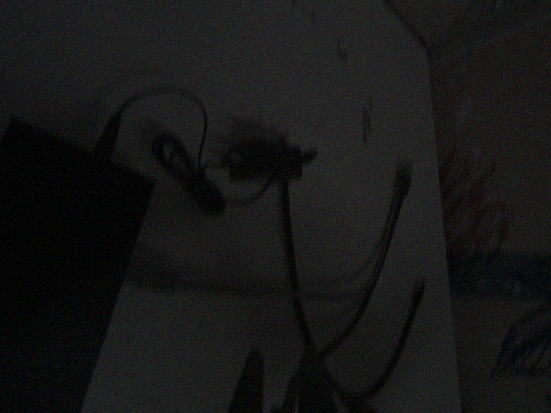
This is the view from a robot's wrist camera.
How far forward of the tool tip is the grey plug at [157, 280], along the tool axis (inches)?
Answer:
~2.7 inches
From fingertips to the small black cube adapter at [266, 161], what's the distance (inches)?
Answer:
~5.6 inches
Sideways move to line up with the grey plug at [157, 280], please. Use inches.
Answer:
Left: 2.7 inches
